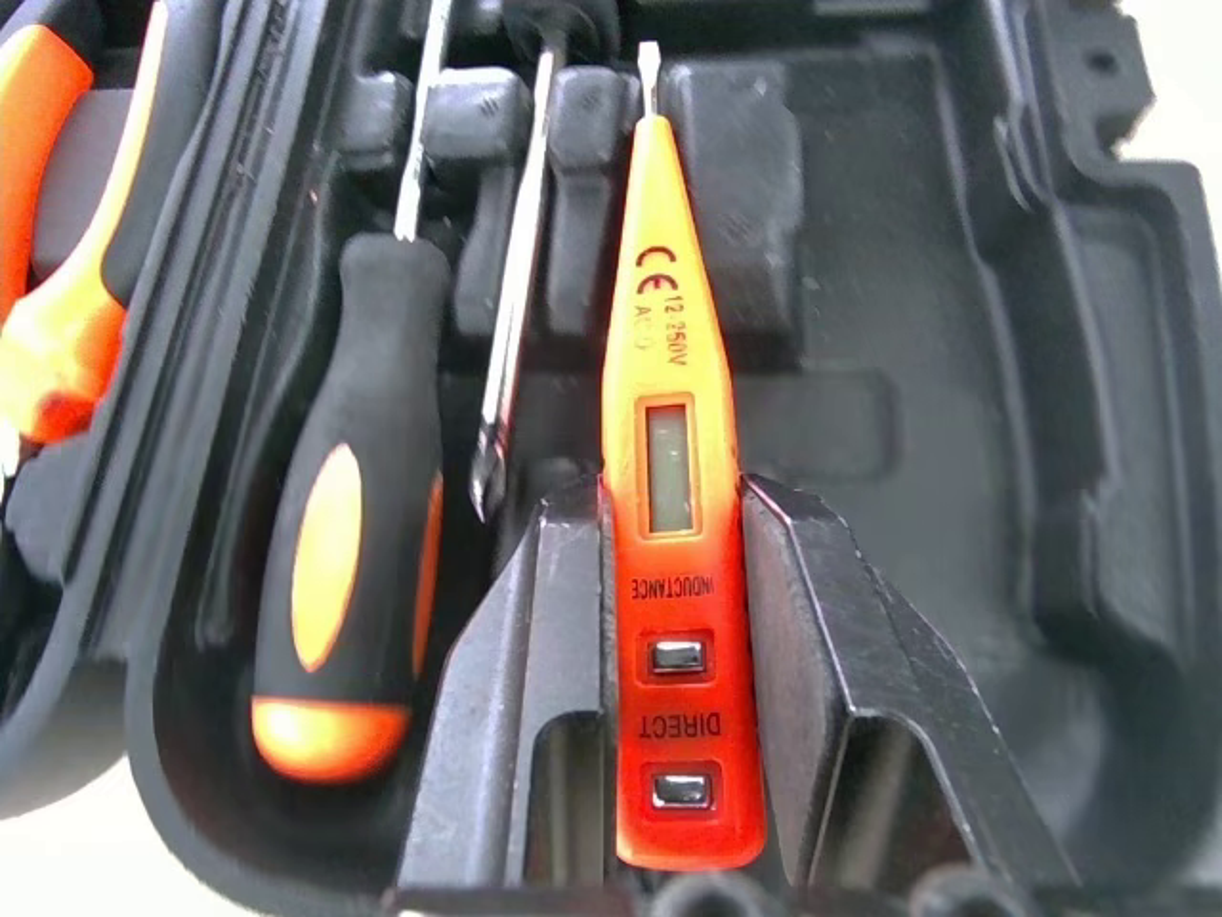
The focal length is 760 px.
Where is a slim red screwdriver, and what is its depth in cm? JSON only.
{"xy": [669, 575], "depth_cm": 8.8}
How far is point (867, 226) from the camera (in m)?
0.138
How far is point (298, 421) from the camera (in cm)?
12.4
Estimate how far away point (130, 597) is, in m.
0.109
